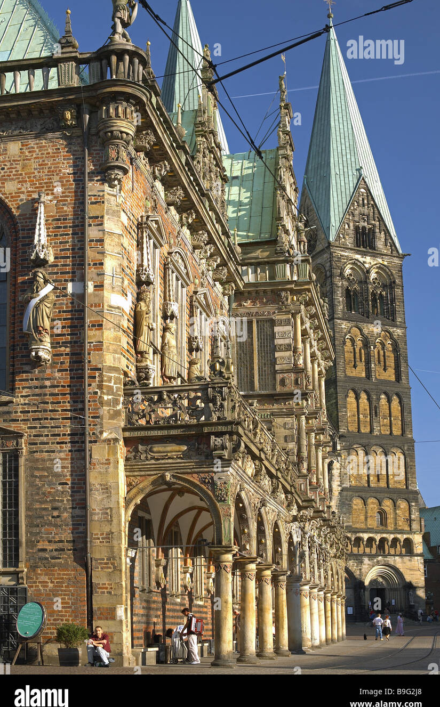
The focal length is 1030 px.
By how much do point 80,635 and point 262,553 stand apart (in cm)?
804

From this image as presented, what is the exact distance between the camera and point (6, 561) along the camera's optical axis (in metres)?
22.1

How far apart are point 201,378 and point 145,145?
5.90m

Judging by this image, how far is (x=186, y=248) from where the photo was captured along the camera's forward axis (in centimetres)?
3071

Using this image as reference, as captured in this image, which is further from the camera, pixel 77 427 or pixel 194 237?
pixel 194 237

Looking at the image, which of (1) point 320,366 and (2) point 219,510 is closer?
(2) point 219,510

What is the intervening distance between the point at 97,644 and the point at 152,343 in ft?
25.5

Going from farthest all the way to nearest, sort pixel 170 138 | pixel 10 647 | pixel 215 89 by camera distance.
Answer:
pixel 215 89, pixel 170 138, pixel 10 647

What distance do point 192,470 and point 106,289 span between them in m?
4.48

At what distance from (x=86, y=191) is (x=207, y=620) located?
50.1ft

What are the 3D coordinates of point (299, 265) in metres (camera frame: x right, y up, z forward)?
(3.41, 3.80, 44.44)

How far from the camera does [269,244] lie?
4437 centimetres

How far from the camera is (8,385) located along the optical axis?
23180 millimetres

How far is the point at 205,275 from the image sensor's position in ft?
109

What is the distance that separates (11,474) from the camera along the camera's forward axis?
22480 millimetres

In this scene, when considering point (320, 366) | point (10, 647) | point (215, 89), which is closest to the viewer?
point (10, 647)

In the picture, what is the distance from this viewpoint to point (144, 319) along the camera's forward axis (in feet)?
79.4

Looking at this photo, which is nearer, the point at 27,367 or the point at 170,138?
the point at 27,367

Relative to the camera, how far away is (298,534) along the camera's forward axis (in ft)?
121

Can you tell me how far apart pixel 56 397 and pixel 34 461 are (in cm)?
147

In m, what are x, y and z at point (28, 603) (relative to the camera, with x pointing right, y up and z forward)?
(-3.62, -4.75, 19.58)

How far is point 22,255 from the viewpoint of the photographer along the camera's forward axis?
23723 mm

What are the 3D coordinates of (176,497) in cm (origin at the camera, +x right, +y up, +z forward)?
(-110, -363, 2607)
